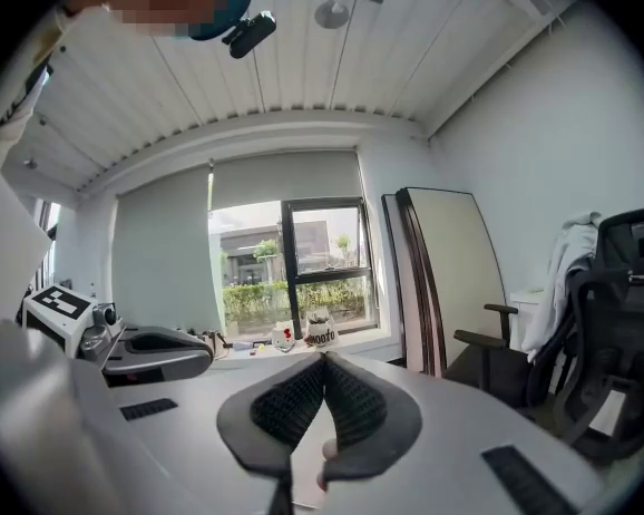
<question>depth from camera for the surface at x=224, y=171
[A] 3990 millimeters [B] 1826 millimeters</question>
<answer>[B] 1826 millimeters</answer>
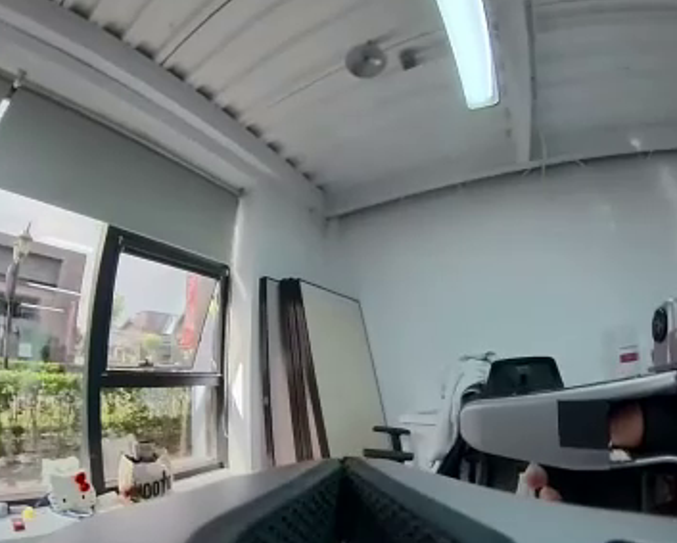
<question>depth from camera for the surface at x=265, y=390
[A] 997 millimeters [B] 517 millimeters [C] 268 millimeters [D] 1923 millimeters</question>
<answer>[D] 1923 millimeters</answer>
